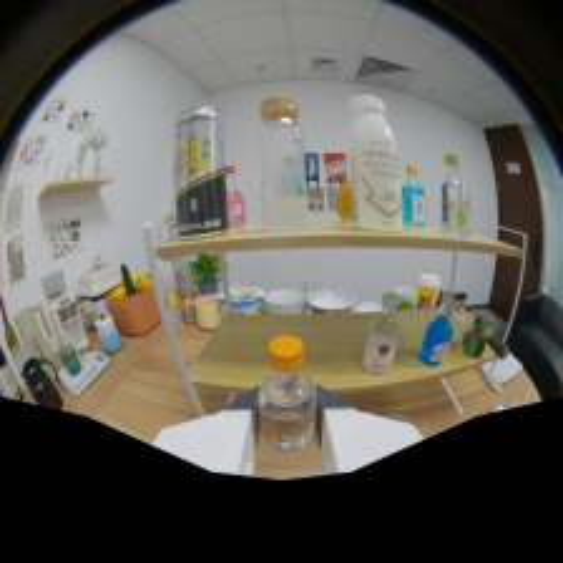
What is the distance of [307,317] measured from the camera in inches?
15.65

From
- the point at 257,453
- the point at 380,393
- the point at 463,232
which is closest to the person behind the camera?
the point at 463,232

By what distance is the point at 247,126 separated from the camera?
1.69 metres

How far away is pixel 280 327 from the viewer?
369mm

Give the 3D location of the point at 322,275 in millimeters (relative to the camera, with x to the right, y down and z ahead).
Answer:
(396, -75, 2084)

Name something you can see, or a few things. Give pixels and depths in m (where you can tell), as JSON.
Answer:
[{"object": "small plant", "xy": [204, 270], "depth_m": 1.397}, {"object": "dark bottle", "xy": [41, 380]}, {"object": "blue bottle", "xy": [413, 197], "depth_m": 0.258}, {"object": "wall shelf", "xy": [76, 187]}, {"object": "orange cap", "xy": [285, 353]}, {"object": "clear green-capped bottle", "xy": [453, 194]}]

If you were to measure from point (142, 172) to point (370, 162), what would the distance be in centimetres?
136.4

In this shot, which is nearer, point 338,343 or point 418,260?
point 338,343

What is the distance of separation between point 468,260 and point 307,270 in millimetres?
1972

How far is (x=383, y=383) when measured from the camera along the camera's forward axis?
220mm

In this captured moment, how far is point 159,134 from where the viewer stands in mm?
1056

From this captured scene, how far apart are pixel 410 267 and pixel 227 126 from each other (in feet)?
7.62

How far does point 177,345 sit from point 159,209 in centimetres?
135.1

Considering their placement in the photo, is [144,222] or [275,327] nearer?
[275,327]

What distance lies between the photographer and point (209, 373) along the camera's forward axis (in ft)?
0.85

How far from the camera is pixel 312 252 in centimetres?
202.3

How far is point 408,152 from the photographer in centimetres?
160.3

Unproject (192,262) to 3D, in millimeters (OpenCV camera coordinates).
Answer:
(-592, -135, 1371)
